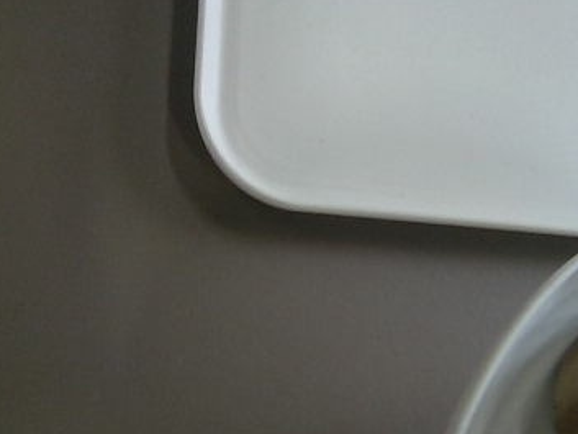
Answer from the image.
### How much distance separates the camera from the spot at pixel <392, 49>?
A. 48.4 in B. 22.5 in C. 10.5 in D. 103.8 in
C

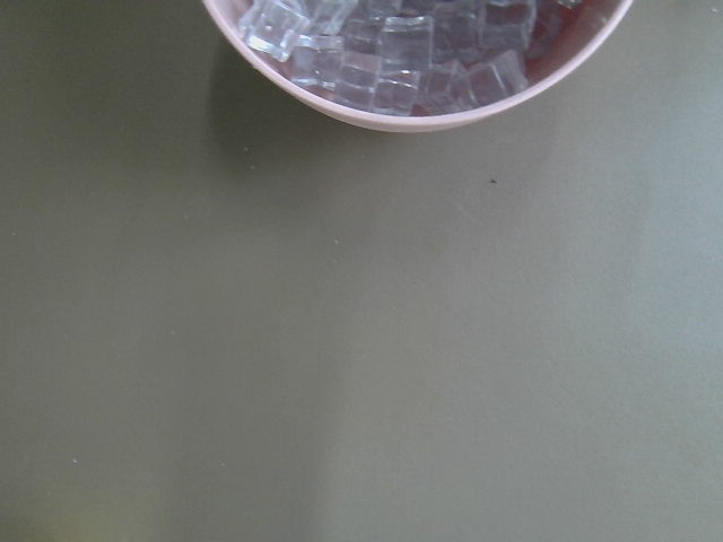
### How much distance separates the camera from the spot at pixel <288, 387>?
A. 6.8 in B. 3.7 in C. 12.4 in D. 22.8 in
C

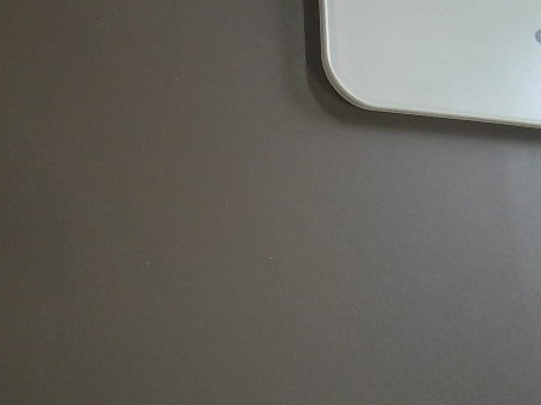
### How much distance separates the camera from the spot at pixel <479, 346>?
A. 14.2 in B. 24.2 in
A

